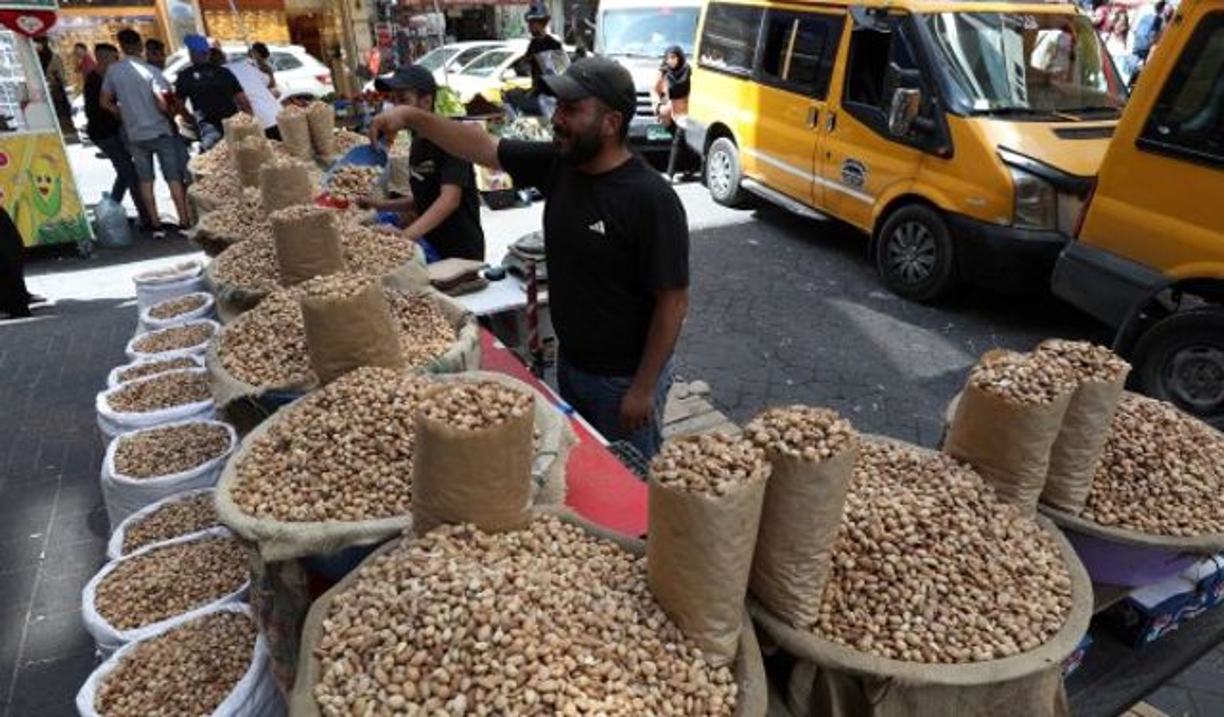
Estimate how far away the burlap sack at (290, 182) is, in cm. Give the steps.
Edges: (284, 157), (284, 208)
Actual size ≈ 27.0 cm
Size in the image = 208 − 157 = 51 px
Focal length ≈ 800 px
Distance from the camera = focal length × actual size ÷ size in the image = 800 × 27.0 ÷ 51 = 423.5 cm
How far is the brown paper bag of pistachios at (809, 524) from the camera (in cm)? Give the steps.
Edges: (842, 450), (802, 628)
Actual size ≈ 38.6 cm
Size in the image = √((842 − 802)² + (628 − 450)²) = 182 px
Distance from the camera = focal length × actual size ÷ size in the image = 800 × 38.6 ÷ 182 = 169.7 cm
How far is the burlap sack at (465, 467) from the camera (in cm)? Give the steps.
Edges: (486, 380), (487, 531)
Actual size ≈ 33.4 cm
Size in the image = √((487 − 486)² + (531 − 380)²) = 151 px
Distance from the camera = focal length × actual size ÷ size in the image = 800 × 33.4 ÷ 151 = 177.0 cm
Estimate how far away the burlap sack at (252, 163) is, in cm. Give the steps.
Edges: (252, 135), (252, 186)
Actual size ≈ 32.6 cm
Size in the image = 186 − 135 = 51 px
Distance from the camera = focal length × actual size ÷ size in the image = 800 × 32.6 ÷ 51 = 511.4 cm
